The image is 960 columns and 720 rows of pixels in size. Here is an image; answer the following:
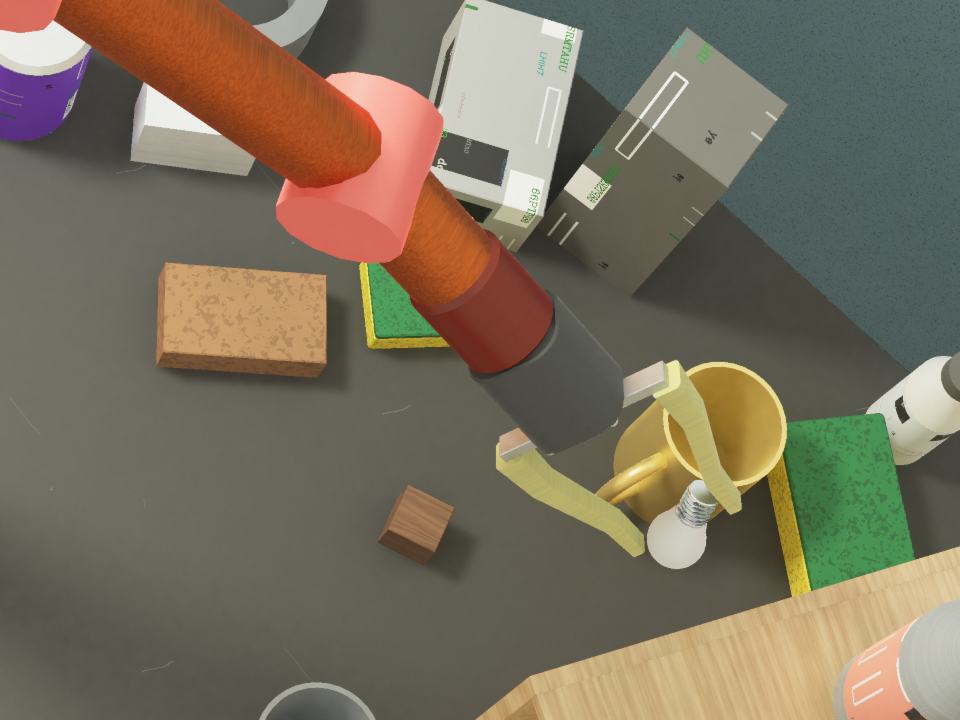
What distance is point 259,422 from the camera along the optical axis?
1.845 metres

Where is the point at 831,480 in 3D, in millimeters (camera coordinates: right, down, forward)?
(217, 74, 1886)

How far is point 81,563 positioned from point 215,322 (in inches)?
6.46

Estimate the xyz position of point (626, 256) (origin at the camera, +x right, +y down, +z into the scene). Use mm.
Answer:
(90, -64, 1891)

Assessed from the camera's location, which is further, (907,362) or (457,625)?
(907,362)

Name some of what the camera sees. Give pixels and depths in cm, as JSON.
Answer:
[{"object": "box", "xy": [502, 113], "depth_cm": 187.6}]

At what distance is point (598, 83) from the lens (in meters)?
2.550

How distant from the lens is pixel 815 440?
189.2cm

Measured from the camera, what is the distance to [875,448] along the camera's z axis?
1900 millimetres

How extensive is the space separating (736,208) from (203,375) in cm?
81.0

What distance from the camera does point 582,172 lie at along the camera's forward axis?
1.841 metres

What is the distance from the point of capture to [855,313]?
254.2 centimetres

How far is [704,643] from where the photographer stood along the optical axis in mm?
1506

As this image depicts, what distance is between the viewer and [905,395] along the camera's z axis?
1.879m

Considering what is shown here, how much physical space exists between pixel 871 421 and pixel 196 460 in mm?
421

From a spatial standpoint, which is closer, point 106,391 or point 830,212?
point 106,391

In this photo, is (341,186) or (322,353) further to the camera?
(322,353)

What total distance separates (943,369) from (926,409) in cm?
3.0
